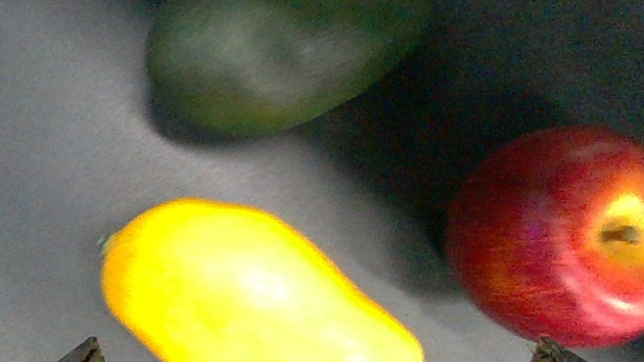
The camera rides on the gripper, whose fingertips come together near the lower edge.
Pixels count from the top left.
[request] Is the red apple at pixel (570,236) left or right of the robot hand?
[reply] Right
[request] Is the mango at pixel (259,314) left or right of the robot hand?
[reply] Left
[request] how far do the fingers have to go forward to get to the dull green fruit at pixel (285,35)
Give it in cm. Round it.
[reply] 8 cm
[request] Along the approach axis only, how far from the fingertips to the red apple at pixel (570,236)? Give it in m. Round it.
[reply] 0.06 m
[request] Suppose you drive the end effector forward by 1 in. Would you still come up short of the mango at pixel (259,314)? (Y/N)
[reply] Y
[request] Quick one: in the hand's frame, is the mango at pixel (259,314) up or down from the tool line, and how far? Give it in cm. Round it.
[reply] Down by 3 cm
